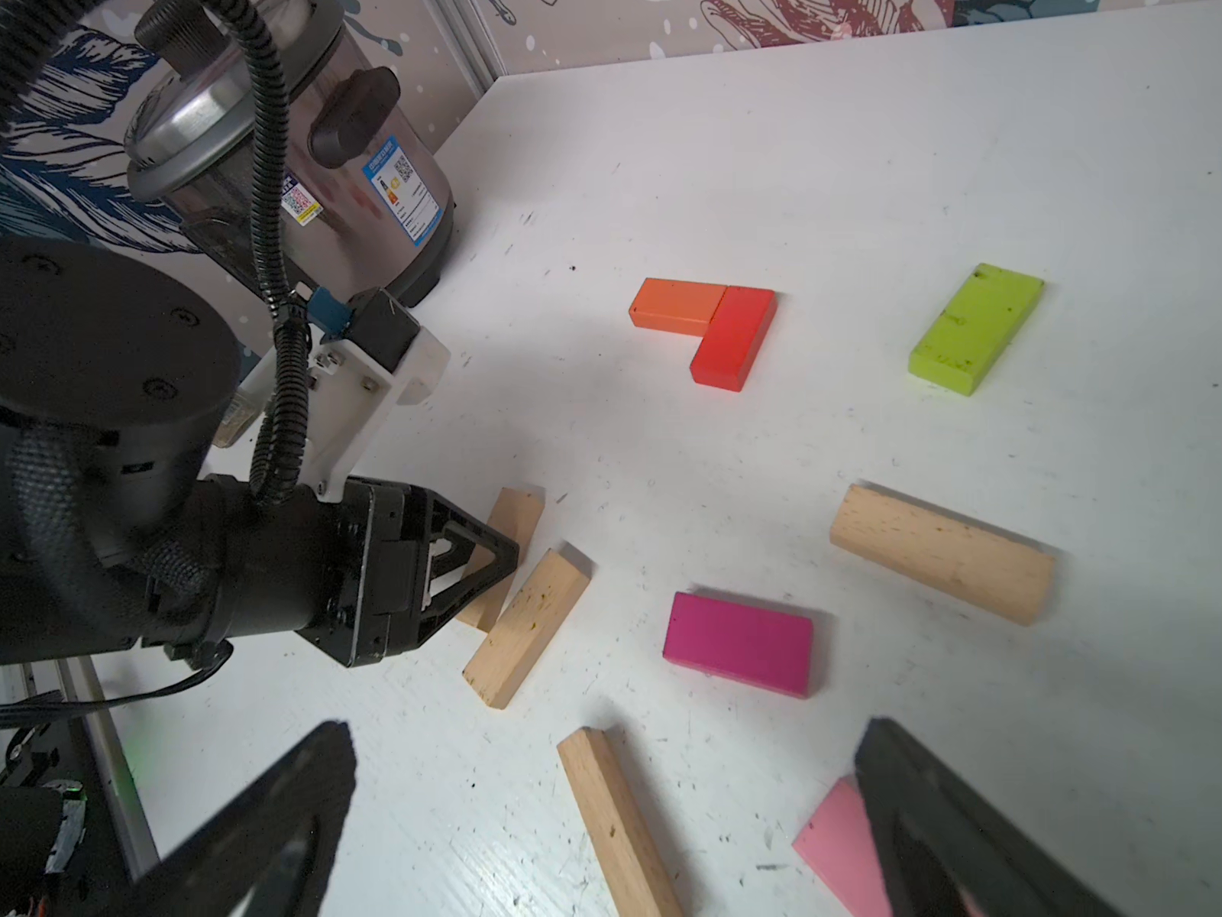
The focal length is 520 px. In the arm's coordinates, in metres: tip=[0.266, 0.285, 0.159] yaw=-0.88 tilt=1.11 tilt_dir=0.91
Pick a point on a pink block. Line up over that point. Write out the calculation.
Pink block: at (837, 842)
Going straight down, the gripper lands at: (750, 794)
Gap right in the picture ≈ 0.031 m
Gap up in the picture ≈ -0.014 m
Picture right, in the arm's axes = (cos(yaw), sin(yaw)) = (cos(-0.88), sin(-0.88)) = (0.637, -0.771)
Picture up, in the arm's axes = (-sin(yaw), cos(yaw)) = (0.771, 0.637)
Move = gap right · picture right + gap up · picture up = 0.031 · (0.637, -0.771) + (-0.014) · (0.771, 0.637) = (0.009, -0.033) m
New position = tip + move = (0.266, 0.285) + (0.009, -0.033) = (0.275, 0.252) m
Distance to move = √(0.009² + (-0.033)²) = 0.034 m
Lined up before moving (within 0.02 m)? 0.034 ≥ 0.02, so no
